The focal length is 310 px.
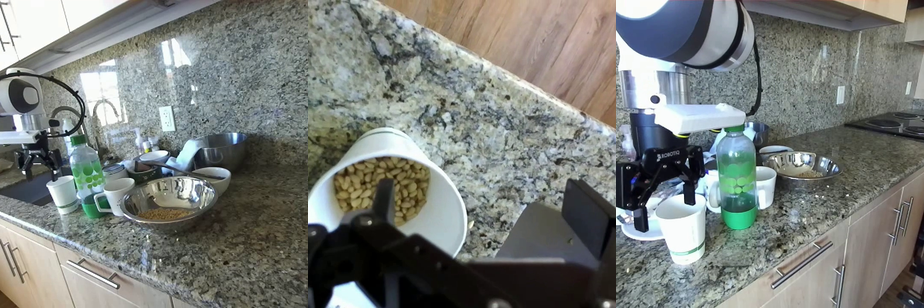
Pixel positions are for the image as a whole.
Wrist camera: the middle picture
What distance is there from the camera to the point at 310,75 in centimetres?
23.3

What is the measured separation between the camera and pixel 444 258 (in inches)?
3.47

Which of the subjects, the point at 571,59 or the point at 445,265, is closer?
the point at 445,265

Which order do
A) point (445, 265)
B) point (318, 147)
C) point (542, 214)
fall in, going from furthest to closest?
point (542, 214) → point (318, 147) → point (445, 265)

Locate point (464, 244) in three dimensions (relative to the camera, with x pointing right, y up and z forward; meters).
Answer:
(0.002, -0.089, 0.314)

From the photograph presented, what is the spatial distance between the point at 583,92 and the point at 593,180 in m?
1.065

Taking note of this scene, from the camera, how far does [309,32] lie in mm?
225

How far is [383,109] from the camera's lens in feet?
0.838

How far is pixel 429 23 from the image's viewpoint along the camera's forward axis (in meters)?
1.068

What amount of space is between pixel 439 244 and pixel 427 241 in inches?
4.23

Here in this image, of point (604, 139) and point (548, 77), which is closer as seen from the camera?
point (604, 139)

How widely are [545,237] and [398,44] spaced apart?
0.784 ft

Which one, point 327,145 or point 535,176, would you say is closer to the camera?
point 327,145

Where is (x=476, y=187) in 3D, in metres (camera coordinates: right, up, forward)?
(0.013, -0.031, 0.299)

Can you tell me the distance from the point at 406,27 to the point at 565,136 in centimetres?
17.3

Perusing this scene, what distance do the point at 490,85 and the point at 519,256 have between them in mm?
182

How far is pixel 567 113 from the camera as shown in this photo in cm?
30.0

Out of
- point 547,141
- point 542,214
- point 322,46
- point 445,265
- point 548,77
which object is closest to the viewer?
point 445,265

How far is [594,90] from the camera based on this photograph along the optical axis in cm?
131.7

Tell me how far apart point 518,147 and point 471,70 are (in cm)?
8.3

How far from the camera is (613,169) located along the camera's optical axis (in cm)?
33.3

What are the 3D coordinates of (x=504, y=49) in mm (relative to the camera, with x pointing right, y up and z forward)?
(150, 378, 1167)

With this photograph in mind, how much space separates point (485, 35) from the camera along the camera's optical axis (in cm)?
113.4
